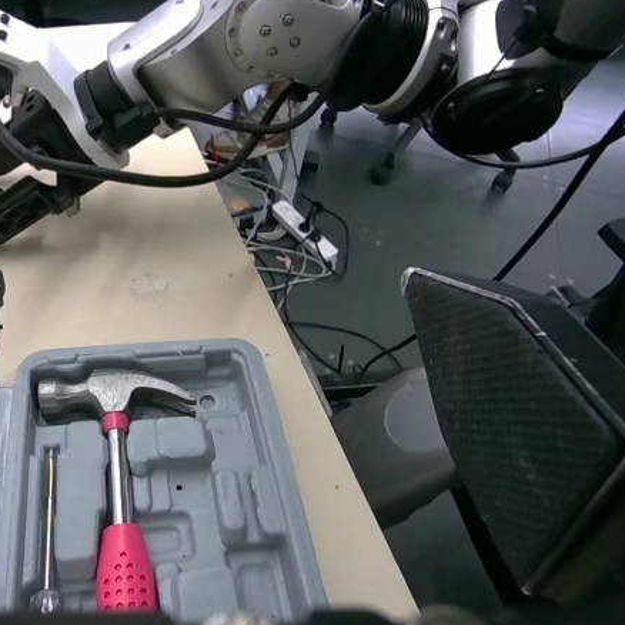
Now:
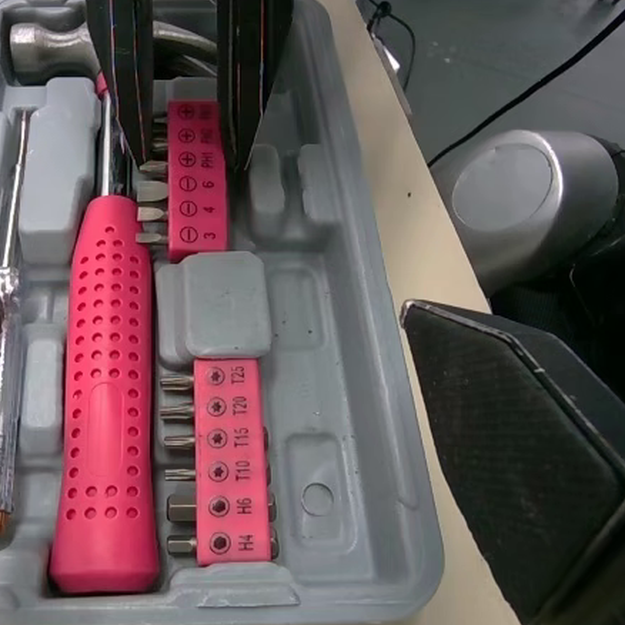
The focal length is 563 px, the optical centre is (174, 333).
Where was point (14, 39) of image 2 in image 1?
[41, 391]
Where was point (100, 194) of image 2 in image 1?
[113, 522]
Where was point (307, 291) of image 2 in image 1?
[268, 581]
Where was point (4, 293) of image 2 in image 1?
[47, 610]
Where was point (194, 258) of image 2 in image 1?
[184, 575]
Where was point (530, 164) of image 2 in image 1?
hidden
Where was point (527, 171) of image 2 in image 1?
hidden
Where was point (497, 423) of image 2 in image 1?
on the gripper
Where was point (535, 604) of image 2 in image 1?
on the gripper
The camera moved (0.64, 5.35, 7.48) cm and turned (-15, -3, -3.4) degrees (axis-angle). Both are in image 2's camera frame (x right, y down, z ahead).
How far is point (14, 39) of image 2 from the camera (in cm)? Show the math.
In image 1: (41, 391)
Lens distortion: small
Corrected for the turn = (41, 391) rotated by (15, 3, 3.4) degrees = (72, 236)
Parallax in y = 236 - 39 = 197 px
Pixels from centre = 236 - 333 = -97 px
Depth = (focal length · move down - pixels from centre · move ahead) / parallax = (563 · 5.35 - (-97) · 7.48) / 197 = (3012.05 - (-725.56)) / 197 = 3737.61 / 197 = 19.0 cm
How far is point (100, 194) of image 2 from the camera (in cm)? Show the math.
In image 1: (113, 522)
Lens distortion: small
Corrected for the turn = (113, 522) rotated by (15, 3, 3.4) degrees = (139, 365)
Parallax in y = 365 - 194 = 171 px
Pixels from centre = 365 - 333 = 32 px
Depth = (focal length · move down - pixels from centre · move ahead) / parallax = (563 · 5.35 - 32 · 7.48) / 171 = (3012.05 - 239.36) / 171 = 2772.69 / 171 = 16.2 cm
